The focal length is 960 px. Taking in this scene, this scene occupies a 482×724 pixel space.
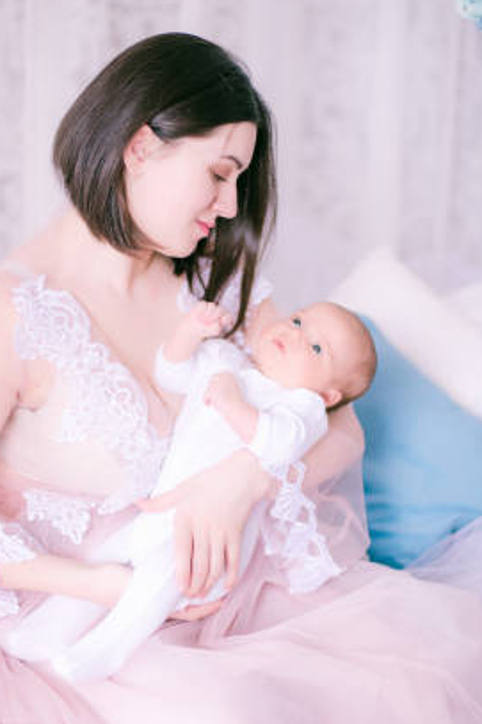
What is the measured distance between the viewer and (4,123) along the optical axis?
93.8 inches

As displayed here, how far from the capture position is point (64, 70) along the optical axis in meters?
2.32

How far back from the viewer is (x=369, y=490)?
1.93 m

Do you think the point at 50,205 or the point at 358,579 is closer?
the point at 358,579

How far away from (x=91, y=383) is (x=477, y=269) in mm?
2071

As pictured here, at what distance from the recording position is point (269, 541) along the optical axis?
152cm

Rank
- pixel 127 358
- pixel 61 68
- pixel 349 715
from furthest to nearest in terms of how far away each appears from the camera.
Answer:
pixel 61 68 > pixel 127 358 > pixel 349 715

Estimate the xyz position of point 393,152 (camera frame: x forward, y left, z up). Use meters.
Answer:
(2.81, -0.44, 0.61)

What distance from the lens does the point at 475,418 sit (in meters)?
2.05

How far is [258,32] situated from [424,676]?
70.9 inches

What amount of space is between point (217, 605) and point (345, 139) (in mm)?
1777

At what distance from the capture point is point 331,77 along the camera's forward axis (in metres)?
2.80

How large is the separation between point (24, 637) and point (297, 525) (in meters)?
0.45

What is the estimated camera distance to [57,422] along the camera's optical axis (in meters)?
1.43

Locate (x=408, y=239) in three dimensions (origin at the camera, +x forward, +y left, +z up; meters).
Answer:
(3.08, -0.53, 0.39)

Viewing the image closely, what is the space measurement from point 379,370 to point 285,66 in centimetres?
101

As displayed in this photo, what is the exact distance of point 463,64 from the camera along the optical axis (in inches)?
120

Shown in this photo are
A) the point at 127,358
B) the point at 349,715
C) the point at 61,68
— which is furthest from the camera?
the point at 61,68

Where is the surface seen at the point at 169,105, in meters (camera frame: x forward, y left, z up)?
(1.42, 0.10, 0.38)

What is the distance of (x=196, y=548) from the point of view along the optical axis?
135 cm

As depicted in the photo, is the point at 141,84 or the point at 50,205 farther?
the point at 50,205

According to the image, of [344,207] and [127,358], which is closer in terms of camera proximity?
[127,358]

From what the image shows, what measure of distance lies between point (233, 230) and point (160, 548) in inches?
24.2
